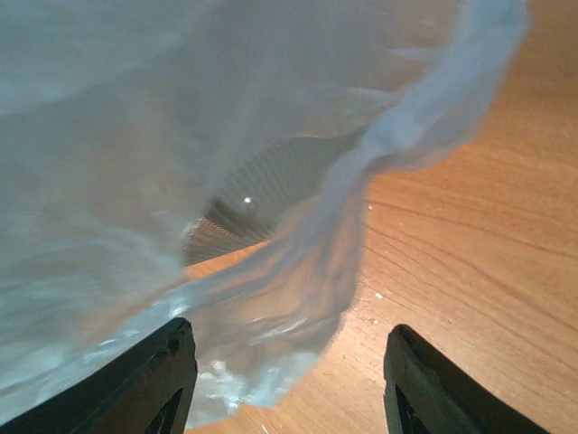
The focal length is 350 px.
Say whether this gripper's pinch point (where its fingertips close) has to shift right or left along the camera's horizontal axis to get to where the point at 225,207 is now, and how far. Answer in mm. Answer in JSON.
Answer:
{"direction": "left", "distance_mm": 49}

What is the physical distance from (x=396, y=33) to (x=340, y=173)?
0.282ft

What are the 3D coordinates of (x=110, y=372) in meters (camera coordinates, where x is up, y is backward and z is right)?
(-0.028, -0.062, -0.032)

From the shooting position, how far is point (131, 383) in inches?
2.39

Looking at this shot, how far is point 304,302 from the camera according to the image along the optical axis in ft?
0.83

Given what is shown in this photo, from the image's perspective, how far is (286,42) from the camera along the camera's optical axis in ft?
0.73

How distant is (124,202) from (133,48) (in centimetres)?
11.5

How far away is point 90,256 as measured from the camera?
0.959ft

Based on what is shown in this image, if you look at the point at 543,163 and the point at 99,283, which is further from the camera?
the point at 99,283

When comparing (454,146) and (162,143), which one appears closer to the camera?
(454,146)

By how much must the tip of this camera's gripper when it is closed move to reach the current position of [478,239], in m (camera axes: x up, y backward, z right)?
(0.020, -0.092, 0.100)

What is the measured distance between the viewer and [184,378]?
0.09m

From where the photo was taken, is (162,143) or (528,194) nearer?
(528,194)

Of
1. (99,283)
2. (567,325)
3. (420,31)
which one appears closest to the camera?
(567,325)

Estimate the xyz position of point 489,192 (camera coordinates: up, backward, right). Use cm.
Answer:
(1.2, -18.3, 10.4)

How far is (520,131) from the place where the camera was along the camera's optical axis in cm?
17.2

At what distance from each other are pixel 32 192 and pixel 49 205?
16 millimetres

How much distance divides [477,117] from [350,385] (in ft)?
0.61

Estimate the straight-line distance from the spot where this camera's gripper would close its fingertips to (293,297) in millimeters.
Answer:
163

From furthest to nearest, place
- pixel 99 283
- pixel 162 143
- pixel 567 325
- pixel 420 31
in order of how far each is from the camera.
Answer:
pixel 99 283
pixel 162 143
pixel 420 31
pixel 567 325

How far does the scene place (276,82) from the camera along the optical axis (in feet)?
0.75

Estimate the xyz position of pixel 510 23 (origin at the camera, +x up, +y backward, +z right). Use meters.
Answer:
(0.094, -0.171, 0.109)

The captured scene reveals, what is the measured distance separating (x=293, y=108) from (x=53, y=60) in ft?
0.59

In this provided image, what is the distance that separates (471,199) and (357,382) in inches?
5.52

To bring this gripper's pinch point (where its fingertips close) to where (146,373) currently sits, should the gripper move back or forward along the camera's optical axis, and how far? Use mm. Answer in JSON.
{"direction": "back", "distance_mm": 29}

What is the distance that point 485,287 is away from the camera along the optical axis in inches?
7.37

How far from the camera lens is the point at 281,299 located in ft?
0.85
